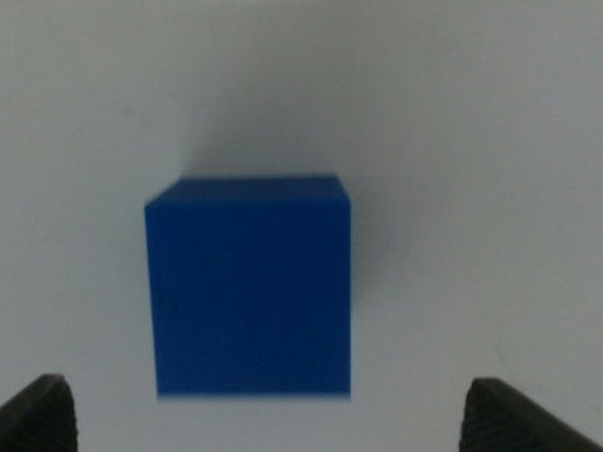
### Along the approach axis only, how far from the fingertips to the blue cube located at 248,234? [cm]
4.2 cm

